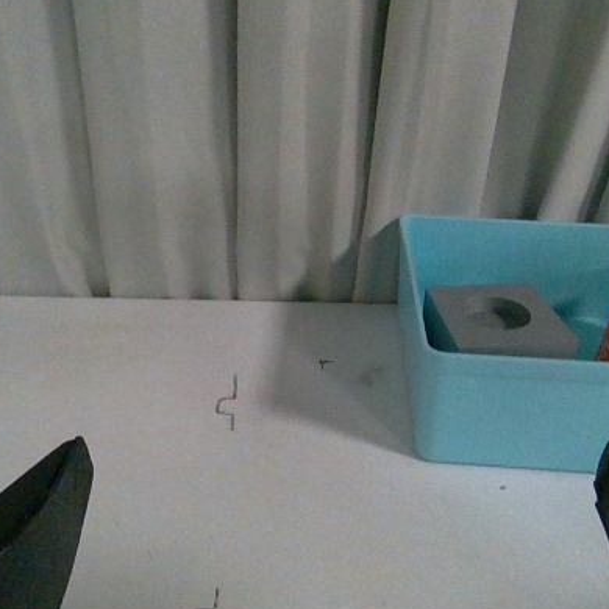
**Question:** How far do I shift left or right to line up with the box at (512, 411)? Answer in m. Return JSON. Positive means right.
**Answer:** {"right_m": 0.156}

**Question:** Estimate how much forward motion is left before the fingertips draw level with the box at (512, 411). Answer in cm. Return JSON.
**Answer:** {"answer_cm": 26.0}

